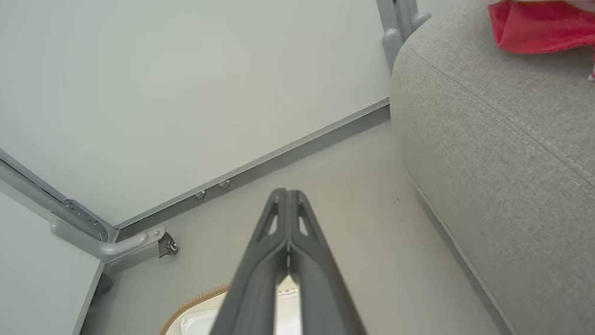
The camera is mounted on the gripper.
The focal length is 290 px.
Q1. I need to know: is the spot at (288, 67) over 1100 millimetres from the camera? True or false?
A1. false

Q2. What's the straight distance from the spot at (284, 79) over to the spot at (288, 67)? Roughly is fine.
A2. around 29 millimetres

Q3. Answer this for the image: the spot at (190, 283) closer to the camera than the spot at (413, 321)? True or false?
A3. false

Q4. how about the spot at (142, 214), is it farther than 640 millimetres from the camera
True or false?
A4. true

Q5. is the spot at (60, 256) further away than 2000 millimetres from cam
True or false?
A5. false

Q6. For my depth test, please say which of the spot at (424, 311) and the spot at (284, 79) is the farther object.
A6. the spot at (284, 79)

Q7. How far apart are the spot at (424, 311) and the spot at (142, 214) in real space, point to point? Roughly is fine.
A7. around 877 millimetres

